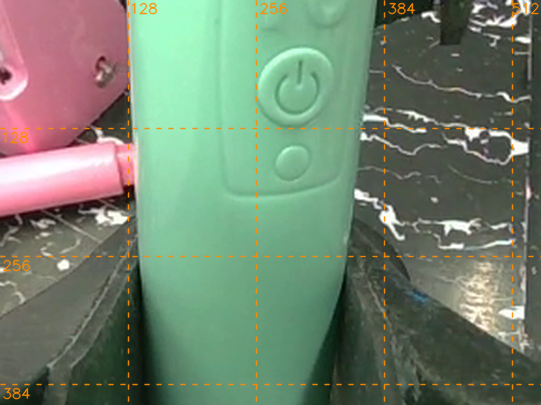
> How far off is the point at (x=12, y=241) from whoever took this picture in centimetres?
42.4 cm.
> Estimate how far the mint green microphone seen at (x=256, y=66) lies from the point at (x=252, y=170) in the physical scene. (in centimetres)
1.4 cm.
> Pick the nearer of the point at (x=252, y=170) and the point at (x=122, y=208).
The point at (x=252, y=170).
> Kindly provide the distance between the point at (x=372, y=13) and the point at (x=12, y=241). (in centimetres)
37.1 cm.
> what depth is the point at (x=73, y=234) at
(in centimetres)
42.6 cm.
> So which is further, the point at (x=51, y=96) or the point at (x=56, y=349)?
The point at (x=51, y=96).
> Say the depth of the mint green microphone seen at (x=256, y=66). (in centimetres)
8.7 cm.
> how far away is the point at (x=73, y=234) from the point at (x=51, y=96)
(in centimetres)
8.1 cm.
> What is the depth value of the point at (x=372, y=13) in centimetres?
9.4 cm.
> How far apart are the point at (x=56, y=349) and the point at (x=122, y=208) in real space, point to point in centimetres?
35.8 cm.
